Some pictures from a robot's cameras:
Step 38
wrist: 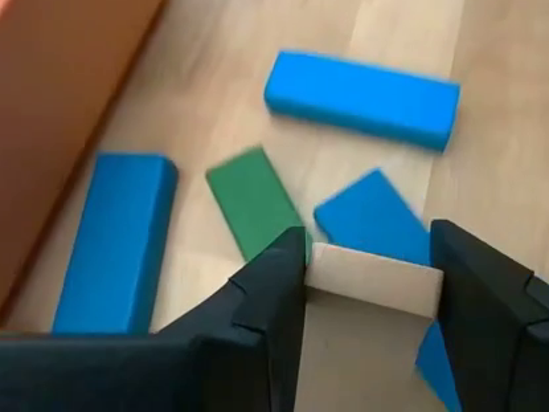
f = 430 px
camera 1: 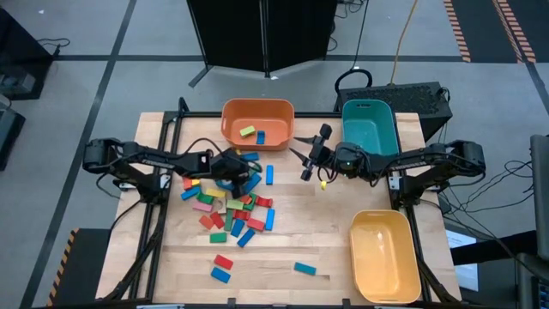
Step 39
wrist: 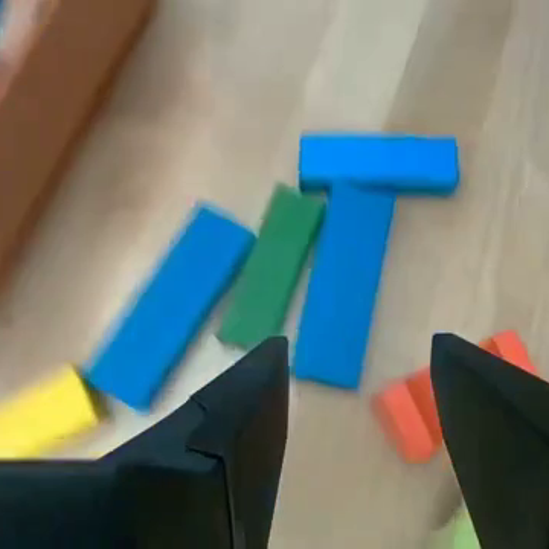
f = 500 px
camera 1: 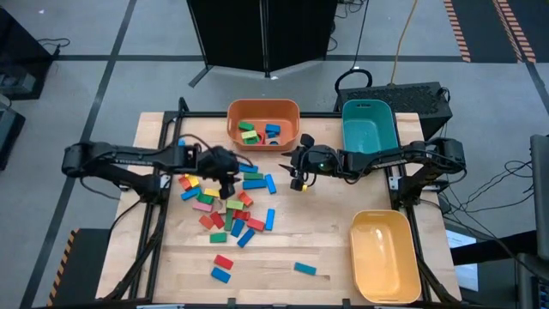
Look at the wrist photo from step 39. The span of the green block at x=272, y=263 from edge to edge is 2.5 centimetres.
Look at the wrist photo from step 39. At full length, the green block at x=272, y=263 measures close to 7.6 centimetres.
